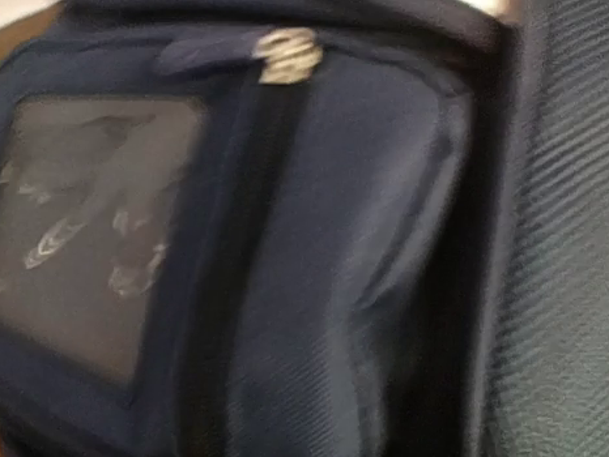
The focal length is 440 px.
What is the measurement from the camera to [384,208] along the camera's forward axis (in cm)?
7.7

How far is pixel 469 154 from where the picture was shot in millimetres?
79

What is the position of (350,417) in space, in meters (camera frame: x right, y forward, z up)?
(0.009, 0.074, -0.034)

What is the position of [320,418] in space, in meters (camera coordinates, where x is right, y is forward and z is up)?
(0.003, 0.074, -0.034)

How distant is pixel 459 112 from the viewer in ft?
0.262

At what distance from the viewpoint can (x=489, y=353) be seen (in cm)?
6.8

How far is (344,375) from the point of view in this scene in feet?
0.244

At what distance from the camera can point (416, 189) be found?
0.078 metres

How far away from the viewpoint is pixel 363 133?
0.081 m

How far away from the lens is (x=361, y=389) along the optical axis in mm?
75

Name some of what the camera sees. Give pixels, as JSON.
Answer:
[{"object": "clear window panel", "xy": [82, 243]}]
